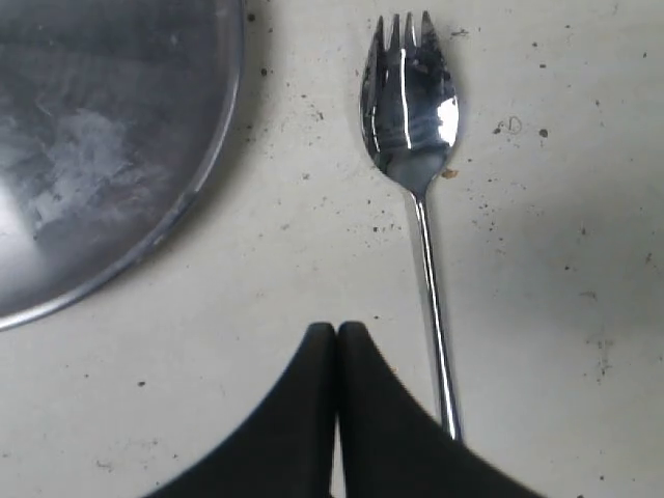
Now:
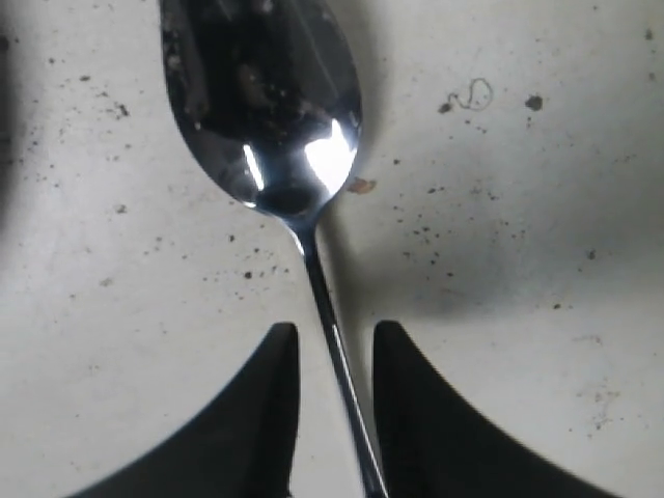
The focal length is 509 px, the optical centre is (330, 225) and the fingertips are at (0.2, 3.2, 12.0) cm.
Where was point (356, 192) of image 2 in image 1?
[446, 177]
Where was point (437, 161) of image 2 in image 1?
[492, 162]
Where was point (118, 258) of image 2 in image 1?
[296, 210]
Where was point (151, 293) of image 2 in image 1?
[312, 237]
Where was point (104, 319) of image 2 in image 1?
[277, 254]
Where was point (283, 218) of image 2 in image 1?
[408, 182]
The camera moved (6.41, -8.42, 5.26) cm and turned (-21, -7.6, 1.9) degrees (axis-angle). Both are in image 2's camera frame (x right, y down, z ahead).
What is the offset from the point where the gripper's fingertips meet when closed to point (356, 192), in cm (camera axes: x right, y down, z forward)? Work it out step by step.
In image 1: (446, 177)
Lens distortion: small
With the camera's turn undone = (446, 177) rotated by (21, 7.6, -1.9) degrees = (533, -41)
Parallax in y = -41 - 192 = -233 px
Pixels from centre = -41 - 225 = -266 px
Depth = (focal length · move down - pixels from centre · move ahead) / parallax = (509 · (-8.42) - (-266) · 5.26) / (-233) = (-4285.78 - (-1399.16)) / (-233) = -2886.62 / (-233) = 12.4 cm
Right of the camera = (x - centre x) · depth / focal length = (356 - 330) · 12.4 / 509 = 0.6 cm
Down from the camera = (y - centre y) · depth / focal length = (192 - 225) · 12.4 / 509 = -0.8 cm
Offset = (right, down, depth) - fingertips = (0.6, -0.8, 12.4) - (0.2, 3.2, 12.0) = (0.4, -4.0, 0.4) cm
If I closed now, would that point be between the fingertips? no
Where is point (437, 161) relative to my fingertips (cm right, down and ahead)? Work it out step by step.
In image 1: (492, 162)
Lens distortion: small
With the camera's turn undone = (492, 162) rotated by (21, 7.6, -1.9) degrees = (592, -65)
Parallax in y = -65 - 161 = -226 px
Pixels from centre = -65 - 225 = -290 px
Depth = (focal length · move down - pixels from centre · move ahead) / parallax = (509 · (-8.42) - (-290) · 5.26) / (-226) = (-4285.78 - (-1525.4)) / (-226) = -2760.38 / (-226) = 12.2 cm
Right of the camera = (x - centre x) · depth / focal length = (437 - 330) · 12.2 / 509 = 2.6 cm
Down from the camera = (y - centre y) · depth / focal length = (161 - 225) · 12.2 / 509 = -1.5 cm
Offset = (right, down, depth) - fingertips = (2.6, -1.5, 12.2) - (0.2, 3.2, 12.0) = (2.4, -4.7, 0.2) cm
If I closed now, would that point be between the fingertips? no
